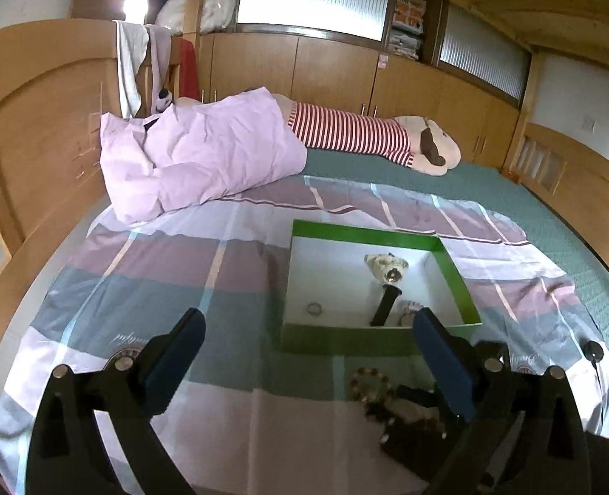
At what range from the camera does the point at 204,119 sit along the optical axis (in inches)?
21.96

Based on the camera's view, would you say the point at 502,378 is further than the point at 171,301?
No

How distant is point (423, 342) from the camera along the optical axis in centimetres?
9.7

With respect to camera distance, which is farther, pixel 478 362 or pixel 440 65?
pixel 440 65

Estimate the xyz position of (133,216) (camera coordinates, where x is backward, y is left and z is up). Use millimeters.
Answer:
(-447, 349, 59)

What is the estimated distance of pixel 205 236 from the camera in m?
0.47

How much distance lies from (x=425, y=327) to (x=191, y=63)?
1197mm

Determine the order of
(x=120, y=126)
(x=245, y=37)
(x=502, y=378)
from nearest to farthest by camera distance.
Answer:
(x=502, y=378), (x=120, y=126), (x=245, y=37)

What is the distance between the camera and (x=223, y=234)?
488 millimetres

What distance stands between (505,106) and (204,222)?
5.670 ft

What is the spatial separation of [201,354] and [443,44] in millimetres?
1580

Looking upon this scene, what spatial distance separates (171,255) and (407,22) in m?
1.62

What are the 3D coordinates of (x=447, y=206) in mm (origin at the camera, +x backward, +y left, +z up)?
(-705, -435, 120)

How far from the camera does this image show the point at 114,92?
0.43m

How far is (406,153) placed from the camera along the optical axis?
94.8 centimetres

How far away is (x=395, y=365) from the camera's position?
313 mm

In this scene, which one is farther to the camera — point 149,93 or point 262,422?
point 149,93

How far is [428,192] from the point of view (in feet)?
2.59

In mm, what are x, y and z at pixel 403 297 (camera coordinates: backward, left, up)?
(-412, -165, -86)

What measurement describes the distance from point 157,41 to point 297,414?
94.4 cm

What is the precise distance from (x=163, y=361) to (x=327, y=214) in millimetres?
541

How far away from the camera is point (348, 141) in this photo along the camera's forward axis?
95.5 cm

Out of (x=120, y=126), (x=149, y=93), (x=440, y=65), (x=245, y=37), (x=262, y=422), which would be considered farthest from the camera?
(x=440, y=65)
